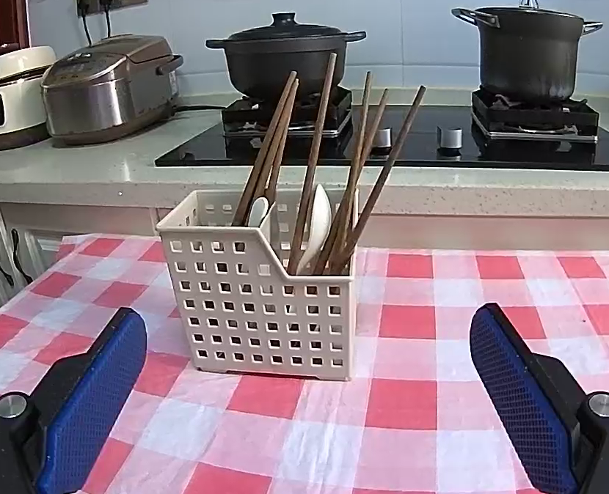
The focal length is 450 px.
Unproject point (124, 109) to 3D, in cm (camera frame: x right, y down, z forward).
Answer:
(-38.0, -28.0, 86.5)

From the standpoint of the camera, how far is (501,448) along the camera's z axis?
292 mm

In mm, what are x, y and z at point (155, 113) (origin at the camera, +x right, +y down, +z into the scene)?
(-340, -298, 959)

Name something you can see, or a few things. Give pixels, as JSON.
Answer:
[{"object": "counter", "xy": [381, 190]}]

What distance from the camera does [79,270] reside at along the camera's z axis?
58.7 cm

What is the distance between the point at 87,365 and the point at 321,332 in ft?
0.899

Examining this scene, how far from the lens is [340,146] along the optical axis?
707 millimetres

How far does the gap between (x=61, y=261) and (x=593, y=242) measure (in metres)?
0.764

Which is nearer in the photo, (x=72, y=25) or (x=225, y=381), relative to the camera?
(x=225, y=381)

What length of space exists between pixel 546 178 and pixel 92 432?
584 millimetres

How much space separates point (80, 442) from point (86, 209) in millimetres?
676

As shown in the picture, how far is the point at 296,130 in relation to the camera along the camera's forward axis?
0.772m

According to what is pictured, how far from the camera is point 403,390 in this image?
36.4 cm

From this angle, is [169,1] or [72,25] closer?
[169,1]

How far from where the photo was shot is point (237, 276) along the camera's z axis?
1.128ft

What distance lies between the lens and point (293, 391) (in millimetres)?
373

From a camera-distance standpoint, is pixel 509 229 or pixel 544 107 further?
pixel 544 107

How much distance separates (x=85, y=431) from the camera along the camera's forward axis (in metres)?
0.085
